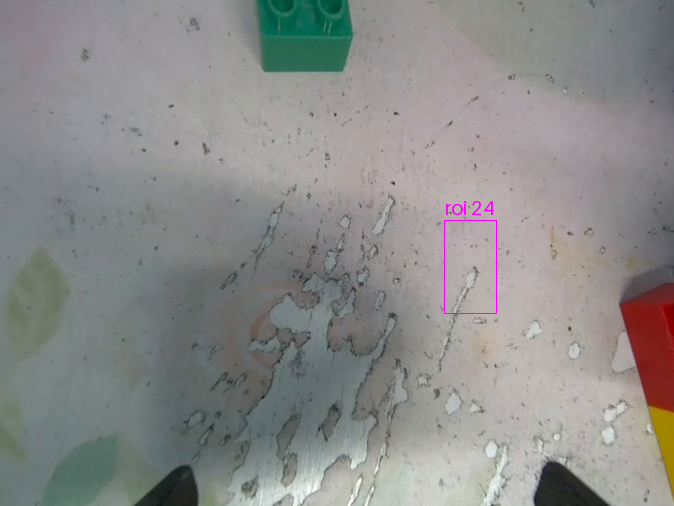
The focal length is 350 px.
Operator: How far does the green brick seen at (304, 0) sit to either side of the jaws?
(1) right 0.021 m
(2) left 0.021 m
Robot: (2)
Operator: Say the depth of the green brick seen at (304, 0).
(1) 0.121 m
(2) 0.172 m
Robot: (1)
